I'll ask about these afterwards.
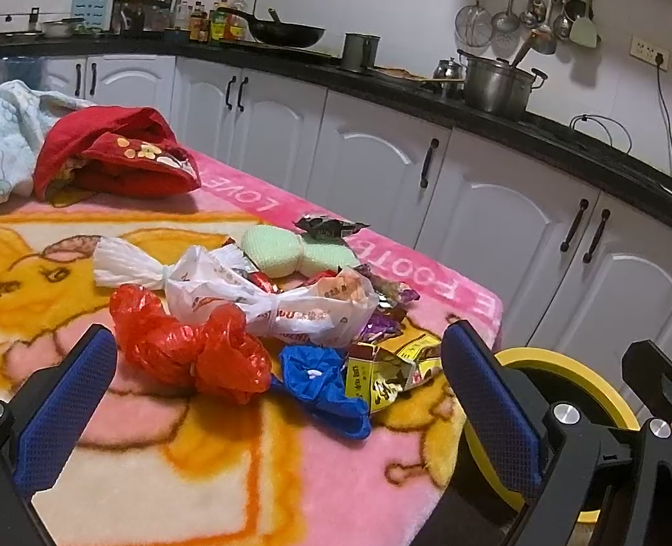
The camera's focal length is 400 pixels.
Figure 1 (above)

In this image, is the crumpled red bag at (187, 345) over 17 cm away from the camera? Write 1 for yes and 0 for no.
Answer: 1
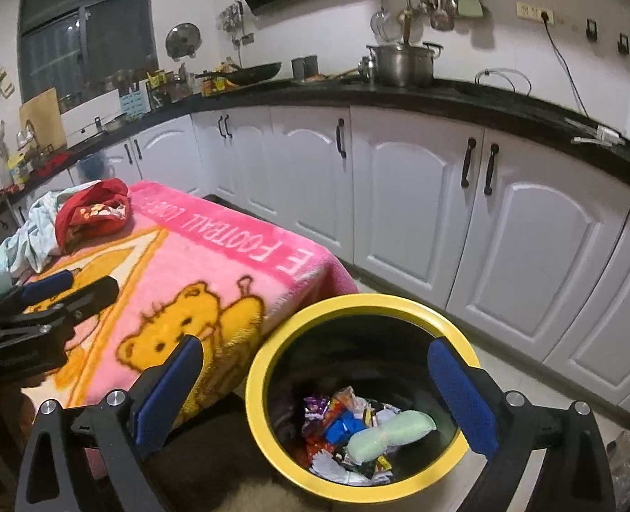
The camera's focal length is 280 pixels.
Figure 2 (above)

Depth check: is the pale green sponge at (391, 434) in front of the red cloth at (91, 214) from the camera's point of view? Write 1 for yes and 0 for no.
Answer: 1
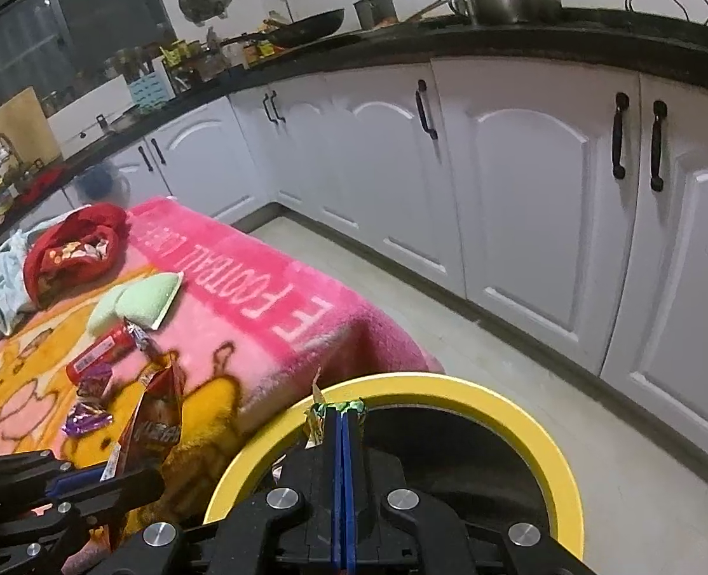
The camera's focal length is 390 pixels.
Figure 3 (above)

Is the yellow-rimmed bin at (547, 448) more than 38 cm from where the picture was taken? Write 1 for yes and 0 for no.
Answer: 0
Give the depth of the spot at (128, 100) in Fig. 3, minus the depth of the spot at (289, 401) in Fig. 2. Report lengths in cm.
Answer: 132.0 cm.
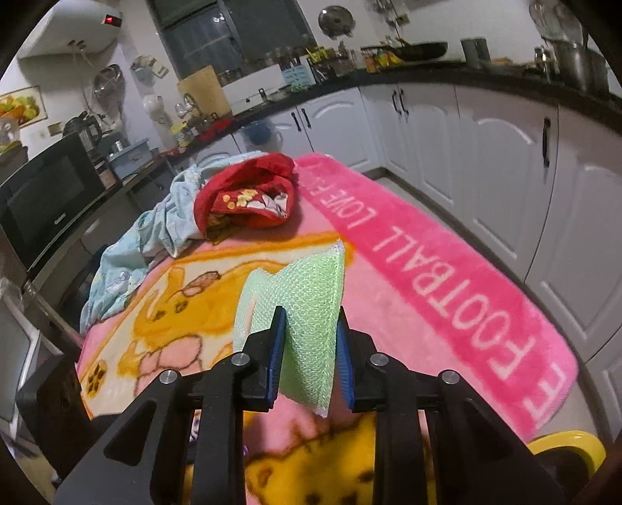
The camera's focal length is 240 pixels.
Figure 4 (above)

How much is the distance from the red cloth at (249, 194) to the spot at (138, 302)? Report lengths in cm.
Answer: About 33.9 cm.
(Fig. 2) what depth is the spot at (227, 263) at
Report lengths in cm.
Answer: About 39.0 cm.
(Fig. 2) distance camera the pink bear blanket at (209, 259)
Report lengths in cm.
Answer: About 40.1 cm.
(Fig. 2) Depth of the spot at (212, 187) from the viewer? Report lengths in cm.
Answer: About 175.4 cm.
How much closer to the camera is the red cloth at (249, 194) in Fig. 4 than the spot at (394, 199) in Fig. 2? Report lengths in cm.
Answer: 41.0 cm.
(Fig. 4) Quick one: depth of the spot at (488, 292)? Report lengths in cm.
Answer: About 19.2 cm.
